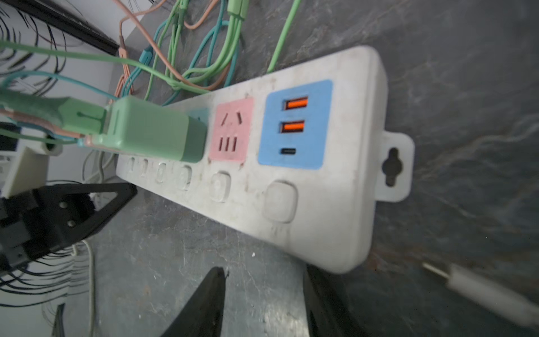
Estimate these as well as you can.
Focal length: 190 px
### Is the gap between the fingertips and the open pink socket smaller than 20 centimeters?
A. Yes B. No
A

